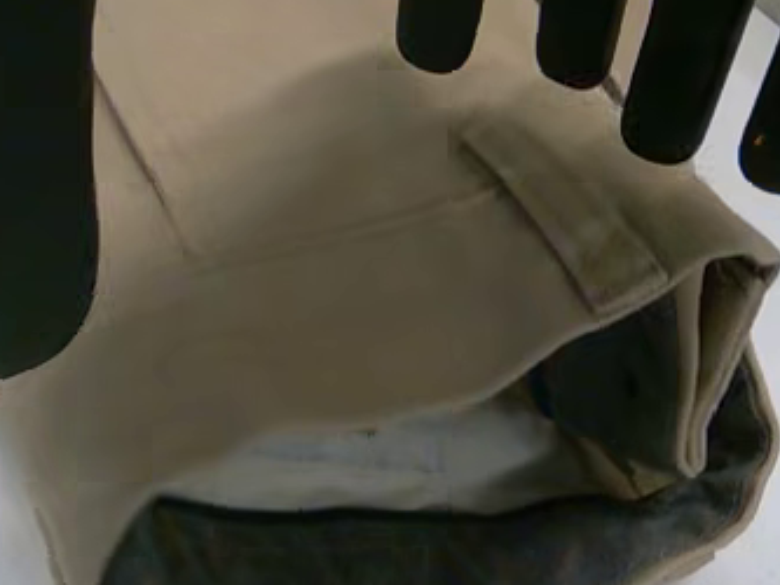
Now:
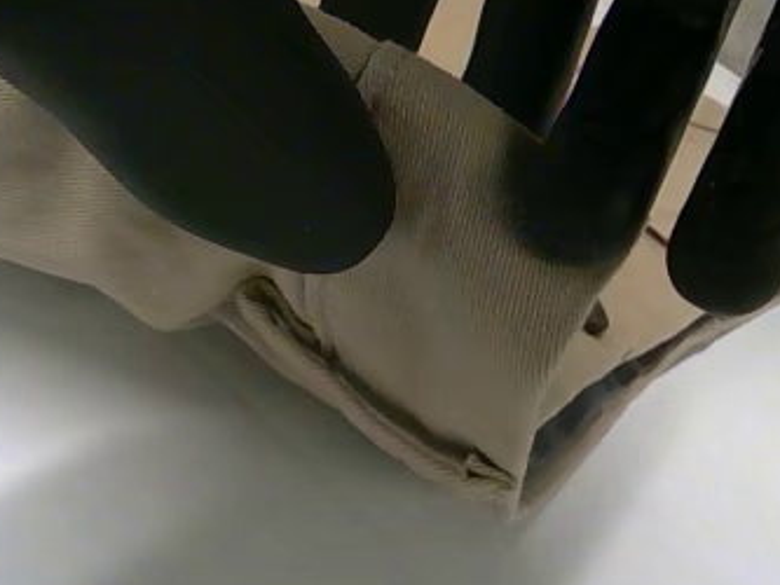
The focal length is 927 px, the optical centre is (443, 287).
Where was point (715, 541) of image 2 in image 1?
out of view
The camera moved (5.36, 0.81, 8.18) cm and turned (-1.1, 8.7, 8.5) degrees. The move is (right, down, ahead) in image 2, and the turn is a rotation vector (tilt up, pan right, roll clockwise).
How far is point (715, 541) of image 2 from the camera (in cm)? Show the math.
Match in image 1: out of view, so can't triangulate
Depth by eye ≈ 23.6 cm
